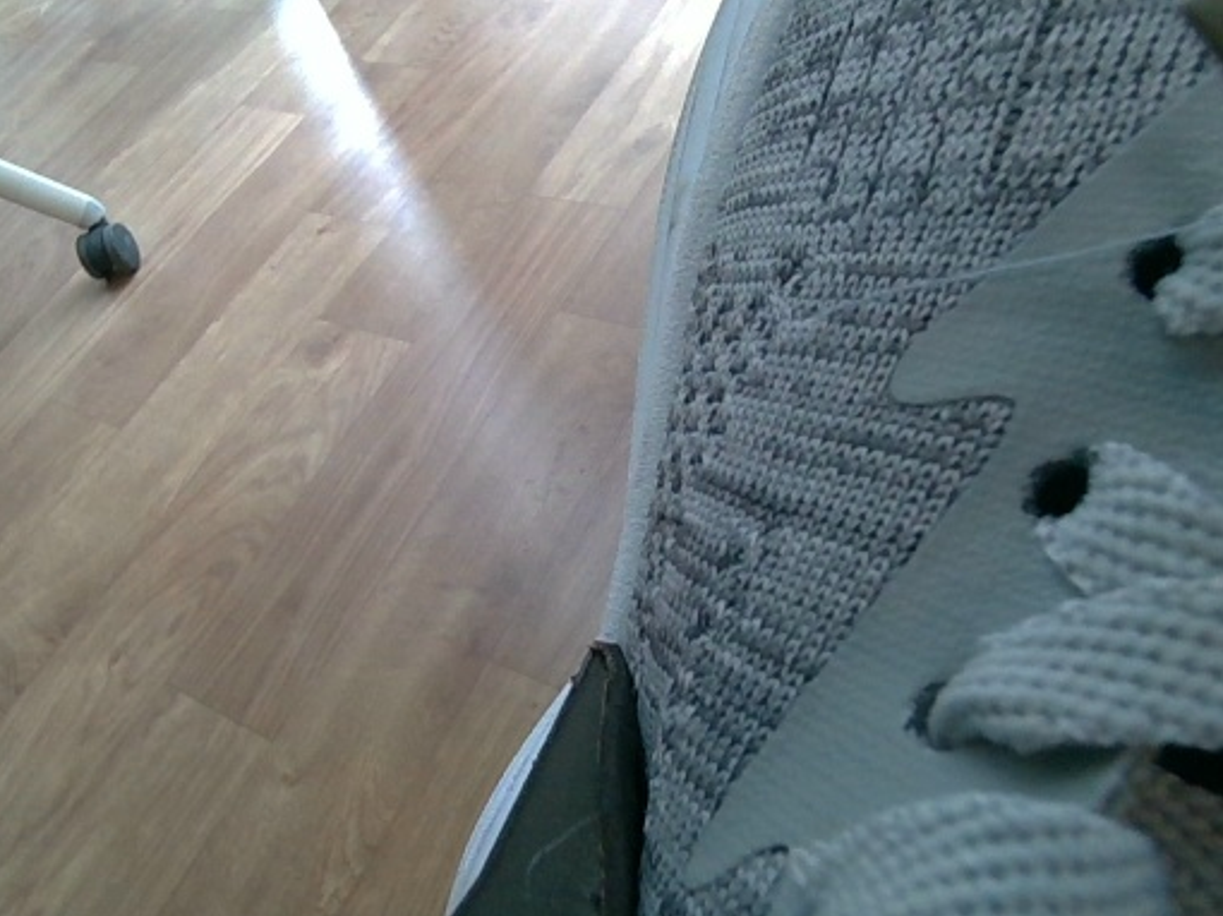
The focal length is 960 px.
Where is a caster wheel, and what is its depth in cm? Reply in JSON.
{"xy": [106, 250], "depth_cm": 97.6}
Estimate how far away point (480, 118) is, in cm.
97.5
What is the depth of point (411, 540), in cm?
68.5
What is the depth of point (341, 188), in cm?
97.0
